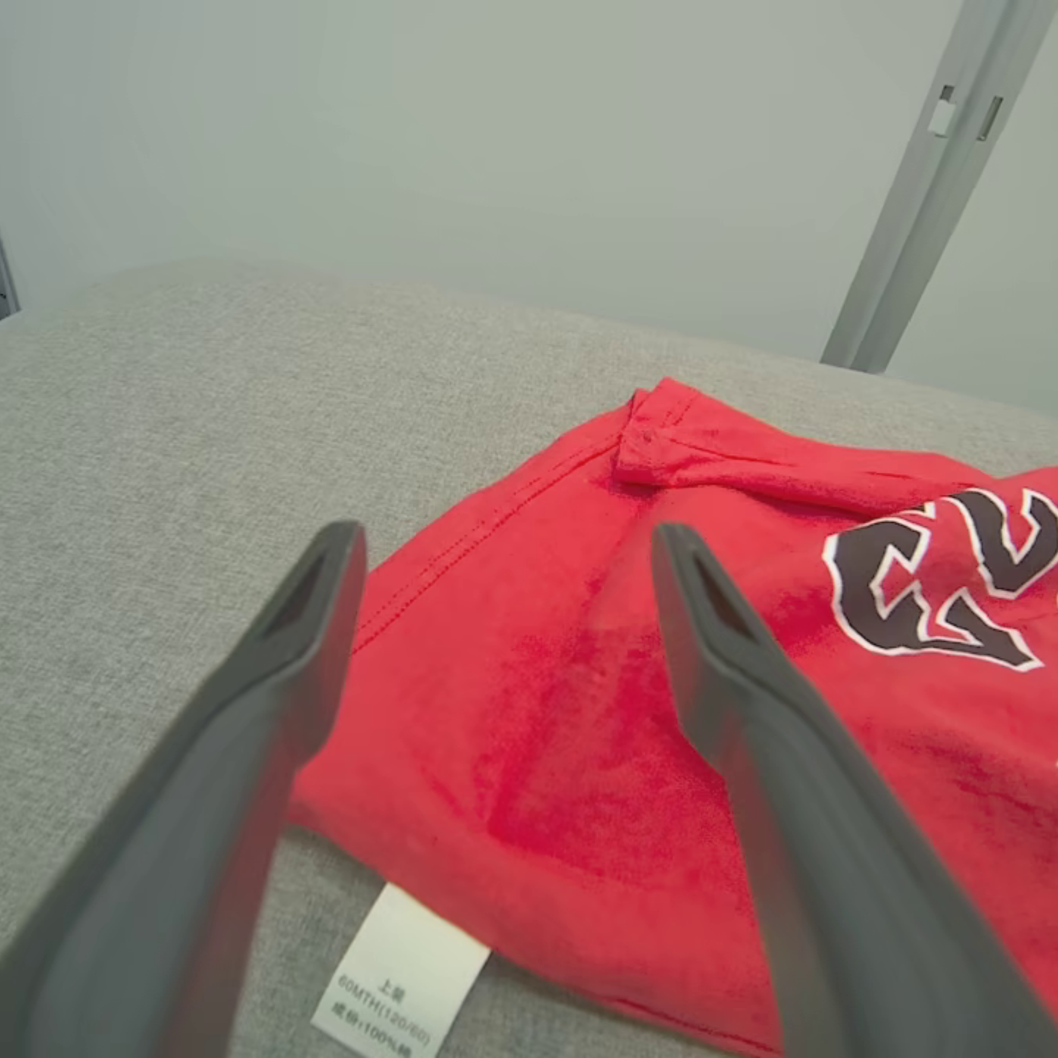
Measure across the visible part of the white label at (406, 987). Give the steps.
Actual span ≈ 2.7 cm
Edges: (347, 952), (456, 1016)
Span in pixels = √((456 − 347)² + (1016 − 952)²) = 126 px
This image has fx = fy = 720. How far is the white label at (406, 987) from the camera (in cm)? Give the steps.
Distance from the camera = focal length × actual span / span in pixels = 720 × 2.7 / 126 = 15.4 cm
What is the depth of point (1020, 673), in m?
0.197
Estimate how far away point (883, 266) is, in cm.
68.0
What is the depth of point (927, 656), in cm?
20.1
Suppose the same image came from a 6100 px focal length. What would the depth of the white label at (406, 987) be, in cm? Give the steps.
Distance from the camera = focal length × actual span / span in pixels = 6100 × 2.7 / 126 = 130.7 cm
